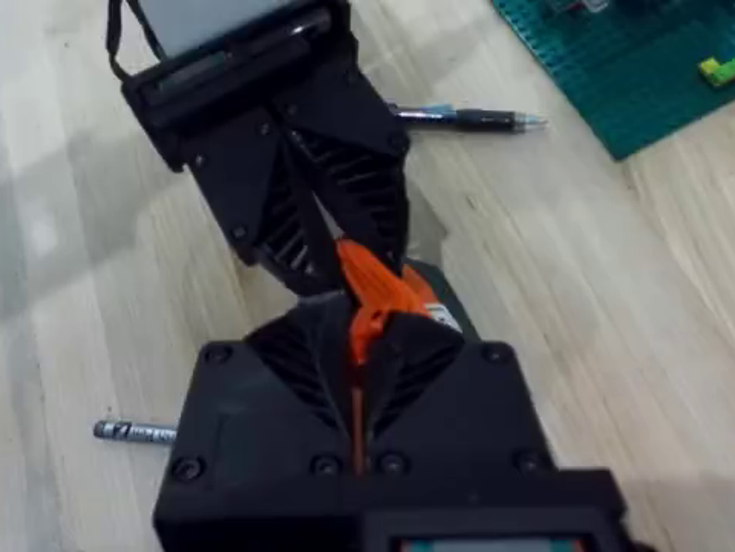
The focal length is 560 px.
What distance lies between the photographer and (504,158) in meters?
0.335

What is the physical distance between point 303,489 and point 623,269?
0.253 metres

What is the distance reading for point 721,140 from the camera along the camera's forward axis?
0.315 metres

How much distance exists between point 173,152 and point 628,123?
25.2cm

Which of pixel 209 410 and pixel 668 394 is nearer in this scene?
pixel 209 410

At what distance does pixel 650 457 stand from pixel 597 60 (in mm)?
227

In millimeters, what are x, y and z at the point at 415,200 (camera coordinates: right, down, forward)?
(29, -46, 337)

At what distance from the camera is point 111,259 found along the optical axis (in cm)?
36.0

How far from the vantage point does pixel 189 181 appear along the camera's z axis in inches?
14.52

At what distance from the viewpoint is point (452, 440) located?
12.0cm

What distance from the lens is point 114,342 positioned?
34.1cm

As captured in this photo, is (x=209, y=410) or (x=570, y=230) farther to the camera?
(x=570, y=230)

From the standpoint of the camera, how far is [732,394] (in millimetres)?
275

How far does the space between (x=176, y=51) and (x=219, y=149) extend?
4.1cm

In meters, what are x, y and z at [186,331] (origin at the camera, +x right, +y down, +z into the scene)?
(-0.109, 0.034, 0.334)

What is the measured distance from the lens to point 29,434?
0.331m

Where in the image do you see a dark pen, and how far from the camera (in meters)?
[469,117], 0.339 meters

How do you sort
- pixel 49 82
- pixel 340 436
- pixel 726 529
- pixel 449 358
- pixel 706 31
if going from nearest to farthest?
1. pixel 340 436
2. pixel 449 358
3. pixel 726 529
4. pixel 706 31
5. pixel 49 82
